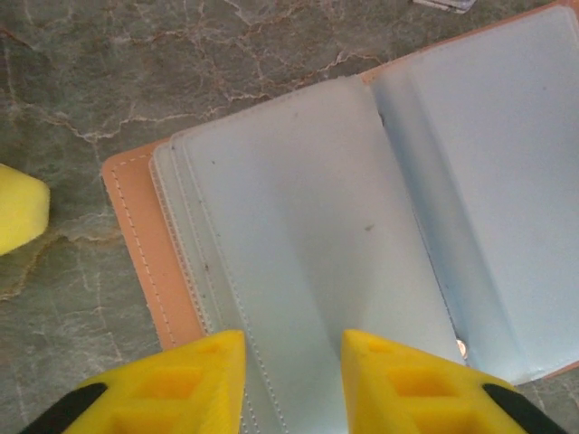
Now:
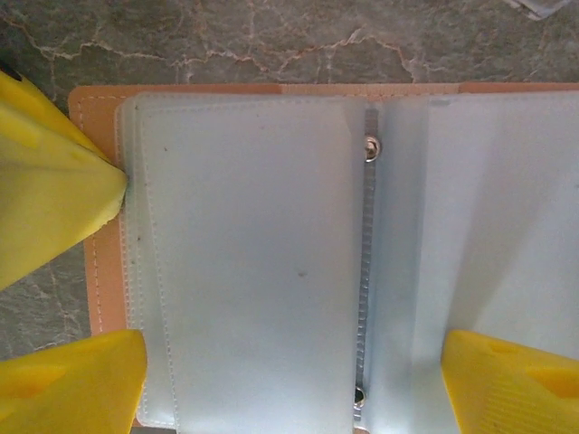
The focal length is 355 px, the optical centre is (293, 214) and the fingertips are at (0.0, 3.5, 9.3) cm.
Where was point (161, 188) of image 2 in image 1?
[216, 200]
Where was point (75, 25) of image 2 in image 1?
[112, 109]
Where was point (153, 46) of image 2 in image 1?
[182, 107]
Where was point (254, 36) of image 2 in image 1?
[263, 77]
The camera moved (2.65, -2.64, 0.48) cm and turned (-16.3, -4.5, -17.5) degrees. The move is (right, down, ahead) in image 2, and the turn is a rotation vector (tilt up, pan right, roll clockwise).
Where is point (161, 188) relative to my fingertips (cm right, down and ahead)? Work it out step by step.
Match in image 1: (216, 200)
Lens distortion: small
With the camera's turn undone = (216, 200) rotated by (16.3, 4.5, 17.5) degrees = (265, 77)
Shift in y = 77 − 188 = -111 px
Pixels from centre = 77 − 214 = -137 px
Depth = (focal length × move down − pixels from centre × move ahead) / shift = (355 × (-2.64) − (-137) × 0.48) / (-111) = (-937.2 − (-65.76)) / (-111) = -871.44 / (-111) = 7.9 cm
Right of the camera = (x − centre x) × depth / focal length = (161 − 293) × 7.9 / 355 = -2.9 cm
Down from the camera = (y − centre y) × depth / focal length = (188 − 214) × 7.9 / 355 = -0.6 cm
Offset = (right, down, depth) − fingertips = (-2.9, -0.6, 7.9) − (0.0, 3.5, 9.3) = (-2.9, -4.1, -1.4) cm
Between the fingers? no
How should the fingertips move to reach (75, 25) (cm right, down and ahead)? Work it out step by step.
Match in image 1: (112, 109)
Lens distortion: small
With the camera's turn undone = (112, 109) rotated by (16.3, 4.5, 17.5) degrees = (181, -62)
Shift in x = 181 − 75 = 106 px
Pixels from centre = 181 − 293 = -112 px
Depth = (focal length × move right − pixels from centre × move ahead) / shift = (355 × 2.65 − (-112) × 0.48) / 106 = (940.75 − (-53.76)) / 106 = 994.51 / 106 = 9.4 cm
Right of the camera = (x − centre x) × depth / focal length = (75 − 293) × 9.4 / 355 = -5.8 cm
Down from the camera = (y − centre y) × depth / focal length = (25 − 214) × 9.4 / 355 = -5.0 cm
Offset = (right, down, depth) − fingertips = (-5.8, -5.0, 9.4) − (0.0, 3.5, 9.3) = (-5.8, -8.5, 0.1) cm
Between the fingers? no
